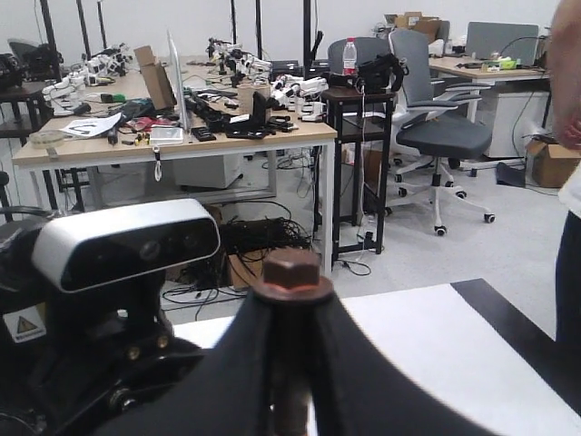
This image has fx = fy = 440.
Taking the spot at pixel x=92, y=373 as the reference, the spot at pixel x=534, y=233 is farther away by 2.29 metres.
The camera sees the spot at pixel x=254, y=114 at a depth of 1.86 metres.
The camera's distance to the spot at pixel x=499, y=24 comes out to 3.44 metres.
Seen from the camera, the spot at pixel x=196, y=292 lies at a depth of 2.01 metres.
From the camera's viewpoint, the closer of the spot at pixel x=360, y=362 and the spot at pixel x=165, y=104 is the spot at pixel x=360, y=362.
